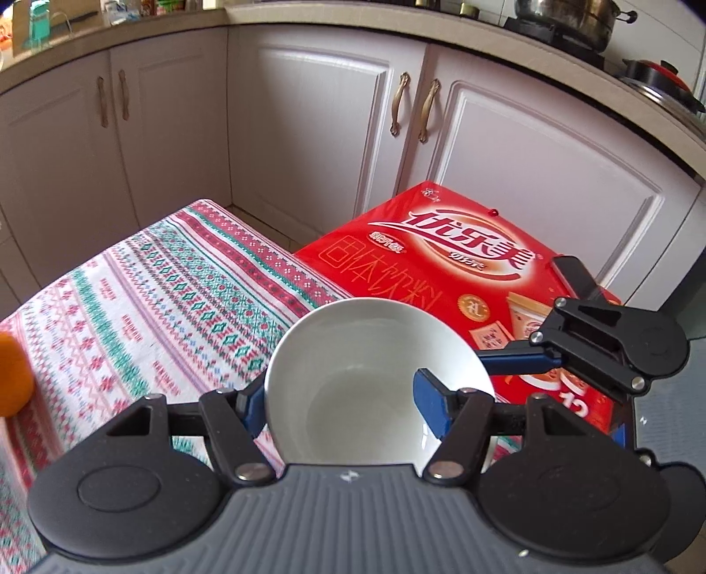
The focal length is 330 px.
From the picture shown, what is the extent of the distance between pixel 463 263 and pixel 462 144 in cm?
31.8

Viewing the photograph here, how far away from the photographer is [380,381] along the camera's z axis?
0.169m

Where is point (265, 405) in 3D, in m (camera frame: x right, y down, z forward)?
(-0.032, 0.041, 0.117)

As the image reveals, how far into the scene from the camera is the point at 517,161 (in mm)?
523

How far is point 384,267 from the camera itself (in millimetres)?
377

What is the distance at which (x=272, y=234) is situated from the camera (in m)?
1.071

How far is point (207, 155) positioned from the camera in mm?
934

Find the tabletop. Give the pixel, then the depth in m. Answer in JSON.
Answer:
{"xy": [145, 309], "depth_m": 0.279}

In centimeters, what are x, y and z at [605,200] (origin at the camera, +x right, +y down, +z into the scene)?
(46.8, -17.6, 44.9)

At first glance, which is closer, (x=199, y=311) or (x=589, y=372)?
(x=589, y=372)

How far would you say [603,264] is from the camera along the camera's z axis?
0.516 meters

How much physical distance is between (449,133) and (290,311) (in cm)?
50.5

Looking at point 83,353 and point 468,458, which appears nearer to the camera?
point 468,458

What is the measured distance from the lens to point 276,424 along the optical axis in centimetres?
11.7

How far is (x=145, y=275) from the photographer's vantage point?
307mm

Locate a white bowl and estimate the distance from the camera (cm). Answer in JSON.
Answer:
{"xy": [366, 353], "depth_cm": 16.9}

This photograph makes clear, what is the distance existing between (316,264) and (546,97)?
0.490m

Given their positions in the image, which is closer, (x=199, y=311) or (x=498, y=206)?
(x=199, y=311)

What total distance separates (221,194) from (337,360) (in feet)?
3.655
